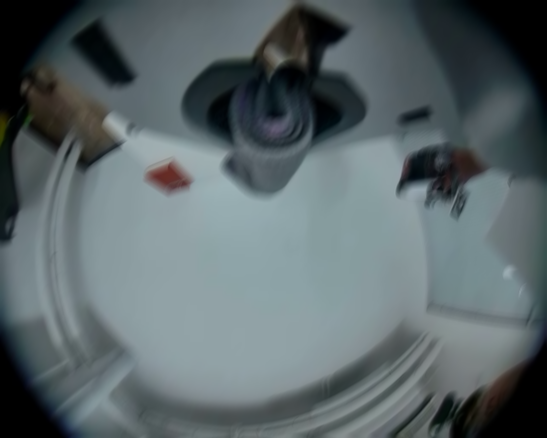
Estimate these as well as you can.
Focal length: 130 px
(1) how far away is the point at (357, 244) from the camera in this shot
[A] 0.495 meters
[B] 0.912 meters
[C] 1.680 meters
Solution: B
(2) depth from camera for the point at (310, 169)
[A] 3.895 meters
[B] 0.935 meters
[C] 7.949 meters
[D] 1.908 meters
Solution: B
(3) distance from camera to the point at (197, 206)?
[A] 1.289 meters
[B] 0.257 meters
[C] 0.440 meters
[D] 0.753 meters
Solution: D
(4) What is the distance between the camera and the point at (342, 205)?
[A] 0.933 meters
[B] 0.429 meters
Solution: A
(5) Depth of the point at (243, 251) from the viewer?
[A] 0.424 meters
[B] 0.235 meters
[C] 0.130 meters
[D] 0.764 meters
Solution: D
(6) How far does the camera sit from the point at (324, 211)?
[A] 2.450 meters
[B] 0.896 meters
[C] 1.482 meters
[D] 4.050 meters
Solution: B
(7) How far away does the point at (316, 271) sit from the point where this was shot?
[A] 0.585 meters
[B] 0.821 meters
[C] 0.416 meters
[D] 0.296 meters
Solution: B
